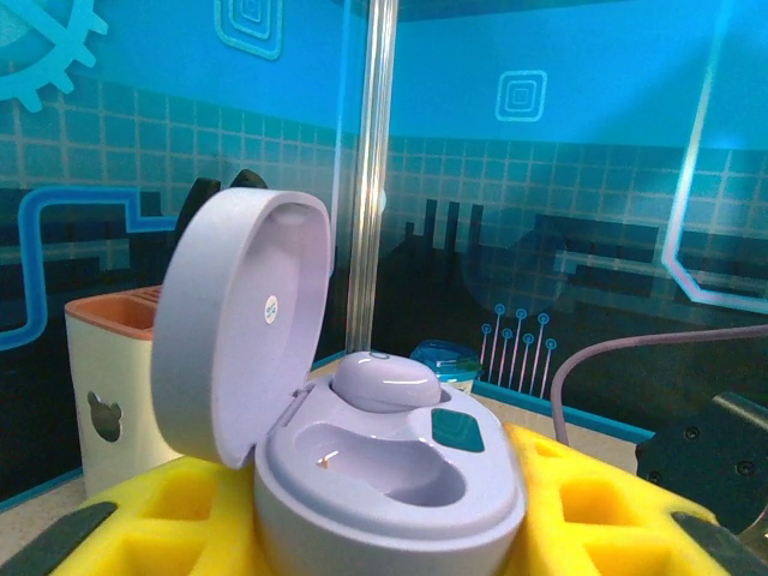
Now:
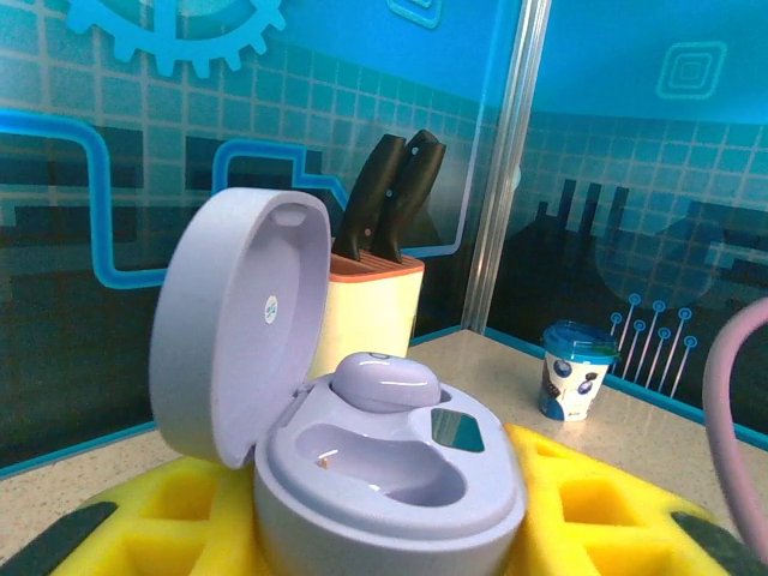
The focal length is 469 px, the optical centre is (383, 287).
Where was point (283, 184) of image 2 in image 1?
[114, 230]
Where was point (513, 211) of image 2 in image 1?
[382, 233]
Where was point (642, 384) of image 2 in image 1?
[515, 389]
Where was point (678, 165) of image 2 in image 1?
[521, 181]
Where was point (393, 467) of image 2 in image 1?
moved
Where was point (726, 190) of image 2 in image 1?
[563, 202]
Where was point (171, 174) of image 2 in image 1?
out of view
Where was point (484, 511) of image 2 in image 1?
on the gripper
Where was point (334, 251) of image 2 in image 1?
hidden
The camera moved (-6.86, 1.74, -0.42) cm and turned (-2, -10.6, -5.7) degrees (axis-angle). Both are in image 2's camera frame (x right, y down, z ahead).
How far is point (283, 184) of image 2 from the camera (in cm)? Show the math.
Match in image 1: (114, 230)
Lens distortion: small
With the camera's turn undone = (114, 230) rotated by (2, 10.6, 5.7) degrees = (225, 198)
Disparity in x = 225 − 283 = -58 px
Pixels from centre = 225 − 383 = -158 px
Depth = (focal length × move right − pixels from centre × move ahead) / disparity = (469 × (-6.86) − (-158) × (-0.42)) / (-58) = (-3217.34 − 66.36) / (-58) = -3283.7 / (-58) = 56.6 cm
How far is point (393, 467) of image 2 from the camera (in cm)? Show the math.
Match in image 1: it moved, so can't triangulate
Estimated depth ≈ 6.9 cm
